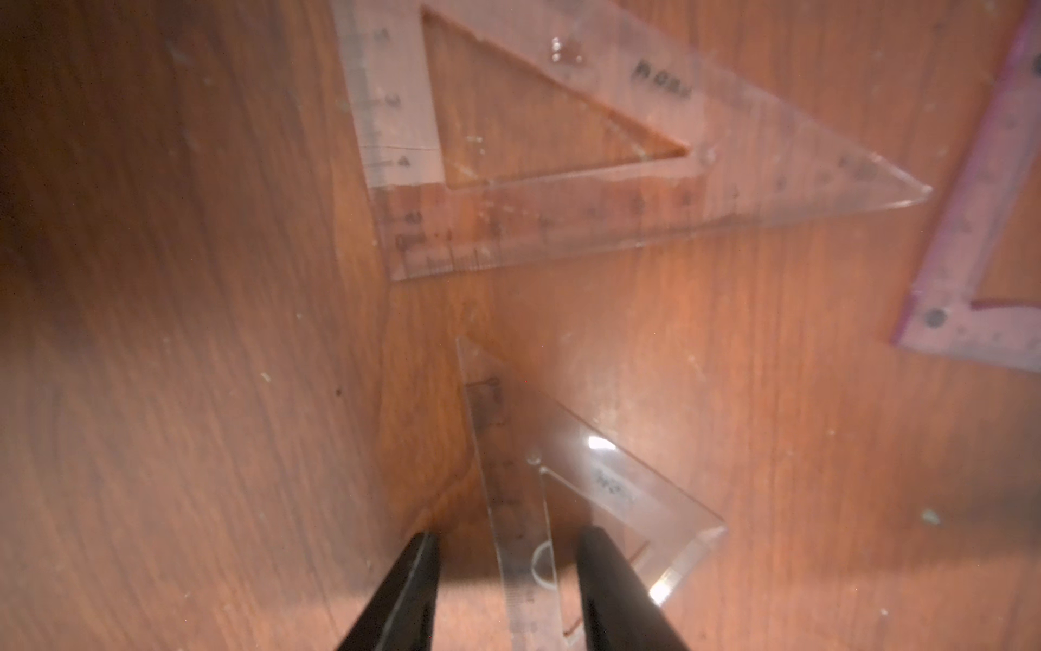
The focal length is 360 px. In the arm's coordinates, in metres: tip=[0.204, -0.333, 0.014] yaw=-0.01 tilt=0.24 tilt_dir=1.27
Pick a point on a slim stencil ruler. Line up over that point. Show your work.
Slim stencil ruler: pixel (764, 168)
Going straight down, the gripper lands at: (513, 522)
Error right in the picture: about 0.055 m
Error up in the picture: about 0.085 m
Picture right, in the arm's axes = (cos(yaw), sin(yaw)) = (cos(-0.01), sin(-0.01)) = (1.000, -0.010)
Picture up, in the arm's axes = (-sin(yaw), cos(yaw)) = (0.010, 1.000)
Move = error right * picture right + error up * picture up = 0.055 * (1.000, -0.010) + 0.085 * (0.010, 1.000) = (0.056, 0.084) m
Goal = tip + move = (0.204, -0.333) + (0.056, 0.084) = (0.260, -0.249) m
Length of the move = sqrt(0.056^2 + 0.084^2) = 0.101 m
Lined up already (within 0.02 m)? 0.101 >= 0.02, so no
